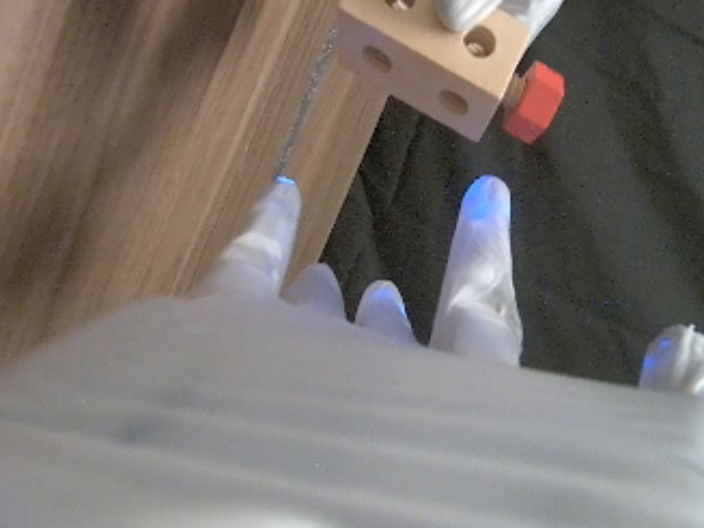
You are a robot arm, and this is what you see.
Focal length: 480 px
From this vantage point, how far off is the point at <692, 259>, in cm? Approximately 60.3 centimeters
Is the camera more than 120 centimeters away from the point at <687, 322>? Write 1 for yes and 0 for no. 0
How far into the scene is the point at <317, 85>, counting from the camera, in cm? Approximately 42.7 centimeters
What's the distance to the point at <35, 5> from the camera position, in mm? Approximately 189 millimeters
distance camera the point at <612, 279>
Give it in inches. Approximately 24.7 inches
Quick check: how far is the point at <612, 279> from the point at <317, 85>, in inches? Approximately 18.6 inches
